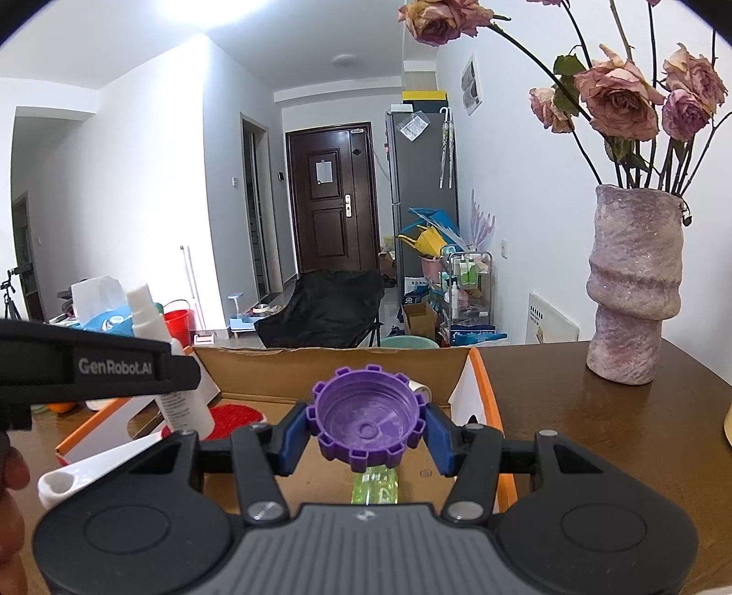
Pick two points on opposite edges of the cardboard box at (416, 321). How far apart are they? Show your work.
True span ≈ 20.5 cm
Endpoints: (405, 323), (437, 320)
Span in pixels = √((437 − 405)² + (323 − 320)²) = 32 px
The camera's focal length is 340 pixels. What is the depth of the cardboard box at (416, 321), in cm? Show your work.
Distance = focal length × true span ÷ span in pixels = 340 × 20.5 ÷ 32 = 217.8 cm
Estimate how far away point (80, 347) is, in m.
0.07
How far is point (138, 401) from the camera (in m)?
0.28
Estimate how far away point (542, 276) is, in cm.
120.5
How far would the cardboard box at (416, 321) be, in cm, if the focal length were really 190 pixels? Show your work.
Distance = focal length × true span ÷ span in pixels = 190 × 20.5 ÷ 32 = 121.7 cm
